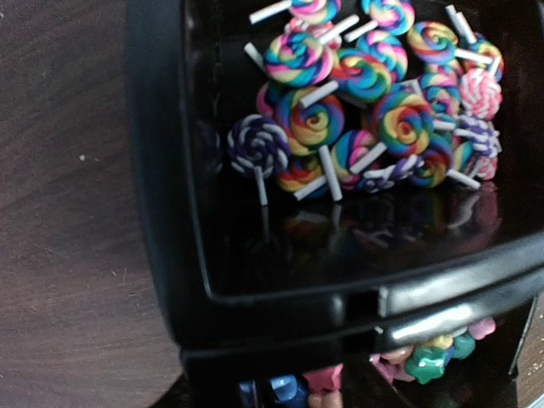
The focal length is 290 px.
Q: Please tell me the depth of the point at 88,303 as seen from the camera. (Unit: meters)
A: 0.122
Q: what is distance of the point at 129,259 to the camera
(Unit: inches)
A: 4.7
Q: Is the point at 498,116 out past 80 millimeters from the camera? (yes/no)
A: yes
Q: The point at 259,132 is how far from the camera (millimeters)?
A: 101
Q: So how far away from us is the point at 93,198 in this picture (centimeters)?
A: 11.2
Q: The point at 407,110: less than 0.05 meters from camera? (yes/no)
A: no
